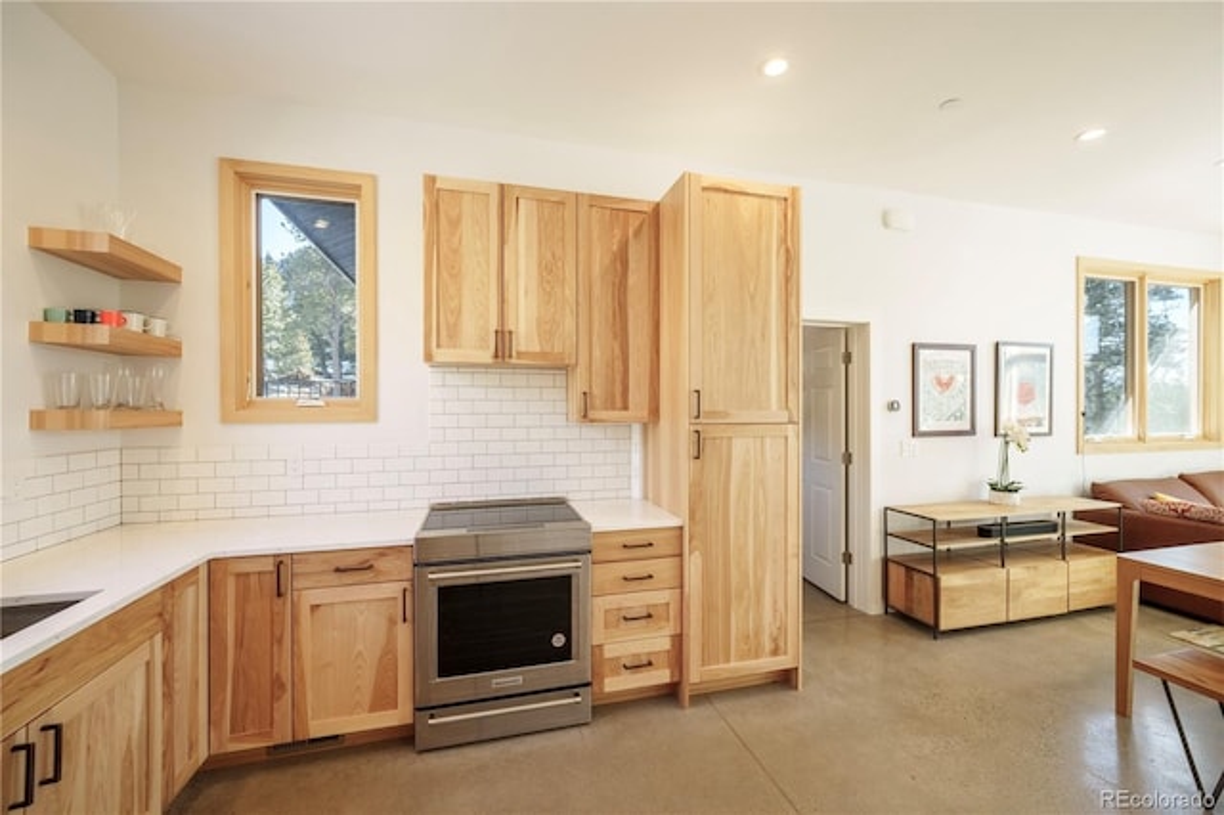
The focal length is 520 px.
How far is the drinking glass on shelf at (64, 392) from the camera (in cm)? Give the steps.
Edge pixels: (64, 371), (64, 409)
Real size ≈ 14.8 cm
Apparent size = 409 − 371 = 38 px
Distance from the camera = focal length × real size / apparent size = 520 × 14.8 / 38 = 202.5 cm
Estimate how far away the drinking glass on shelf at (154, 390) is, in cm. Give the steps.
Edge pixels: (153, 366), (152, 408)
Real size ≈ 19.7 cm
Apparent size = √((153 − 152)² + (408 − 366)²) = 42 px
Distance from the camera = focal length × real size / apparent size = 520 × 19.7 / 42 = 243.9 cm
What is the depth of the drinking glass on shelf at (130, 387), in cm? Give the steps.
Edge pixels: (128, 366), (128, 407)
Real size ≈ 18.5 cm
Apparent size = 407 − 366 = 41 px
Distance from the camera = focal length × real size / apparent size = 520 × 18.5 / 41 = 234.6 cm
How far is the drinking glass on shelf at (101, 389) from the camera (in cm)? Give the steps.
Edge pixels: (100, 371), (100, 408)
Real size ≈ 15.3 cm
Apparent size = 408 − 371 = 37 px
Distance from the camera = focal length × real size / apparent size = 520 × 15.3 / 37 = 215.0 cm
